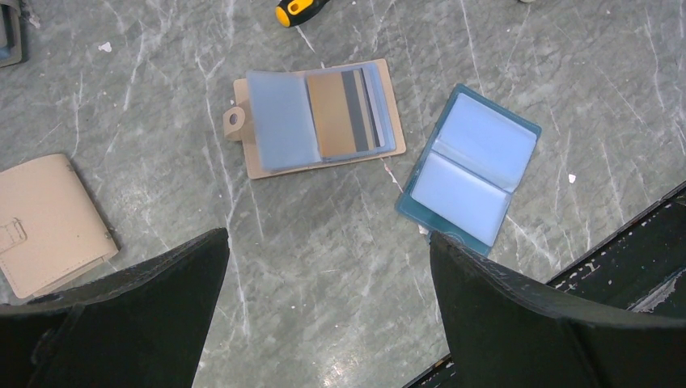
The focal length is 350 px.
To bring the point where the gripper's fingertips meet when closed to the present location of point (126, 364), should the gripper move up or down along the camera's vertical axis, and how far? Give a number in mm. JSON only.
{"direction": "down", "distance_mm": 21}

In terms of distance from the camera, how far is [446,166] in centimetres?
35.0

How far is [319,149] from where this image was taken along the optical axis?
34.1 centimetres

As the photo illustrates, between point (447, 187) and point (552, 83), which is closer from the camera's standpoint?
point (447, 187)

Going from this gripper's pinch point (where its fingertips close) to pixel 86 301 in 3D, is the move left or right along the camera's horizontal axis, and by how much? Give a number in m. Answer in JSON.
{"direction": "left", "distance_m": 0.048}

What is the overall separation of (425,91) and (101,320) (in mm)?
362

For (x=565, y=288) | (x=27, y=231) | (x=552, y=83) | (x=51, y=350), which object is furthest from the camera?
(x=552, y=83)

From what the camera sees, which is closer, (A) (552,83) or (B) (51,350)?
(B) (51,350)

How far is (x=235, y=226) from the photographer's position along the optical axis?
33.2 centimetres

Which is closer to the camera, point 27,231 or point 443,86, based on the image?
point 27,231

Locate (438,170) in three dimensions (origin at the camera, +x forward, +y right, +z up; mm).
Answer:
(347, 96, 25)

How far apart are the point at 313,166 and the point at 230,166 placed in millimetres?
80

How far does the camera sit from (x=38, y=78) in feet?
1.094

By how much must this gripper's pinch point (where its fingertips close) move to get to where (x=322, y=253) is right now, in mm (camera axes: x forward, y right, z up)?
(188, -13, -38)

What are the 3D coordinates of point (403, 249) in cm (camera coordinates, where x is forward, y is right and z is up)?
(34.6, 6.1, -5.3)

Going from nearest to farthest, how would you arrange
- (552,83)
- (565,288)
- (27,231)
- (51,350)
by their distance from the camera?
(51,350) < (27,231) < (565,288) < (552,83)

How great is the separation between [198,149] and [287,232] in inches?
4.67

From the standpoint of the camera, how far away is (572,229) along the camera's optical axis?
368 mm

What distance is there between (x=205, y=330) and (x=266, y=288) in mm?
204

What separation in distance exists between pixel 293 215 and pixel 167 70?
0.636 feet

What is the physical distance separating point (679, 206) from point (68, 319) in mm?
533

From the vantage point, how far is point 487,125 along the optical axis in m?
0.363

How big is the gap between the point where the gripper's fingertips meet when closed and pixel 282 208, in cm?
19.7

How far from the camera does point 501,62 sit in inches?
15.36

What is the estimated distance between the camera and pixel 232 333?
0.318m

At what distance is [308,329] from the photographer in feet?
1.067

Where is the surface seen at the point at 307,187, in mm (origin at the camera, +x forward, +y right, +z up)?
(345, -34, 8)
